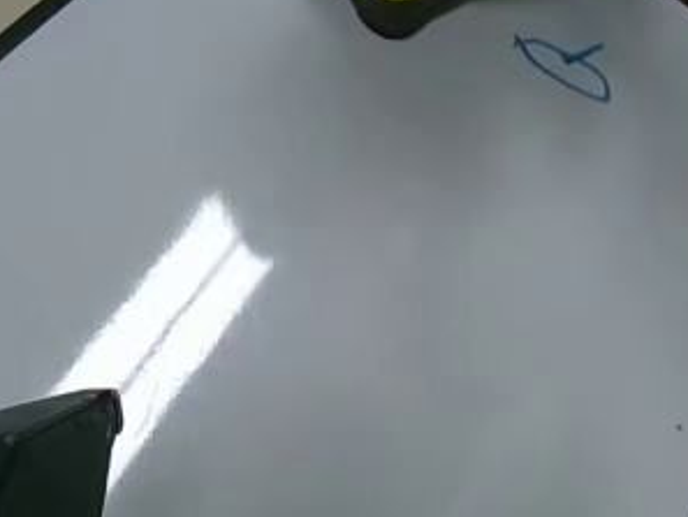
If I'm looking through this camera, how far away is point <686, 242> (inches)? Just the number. 10
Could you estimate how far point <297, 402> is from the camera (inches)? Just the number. 7
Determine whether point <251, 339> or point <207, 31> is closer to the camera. point <251, 339>
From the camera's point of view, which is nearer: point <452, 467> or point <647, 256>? point <452, 467>
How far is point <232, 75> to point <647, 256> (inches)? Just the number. 4
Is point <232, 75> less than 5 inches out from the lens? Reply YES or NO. NO
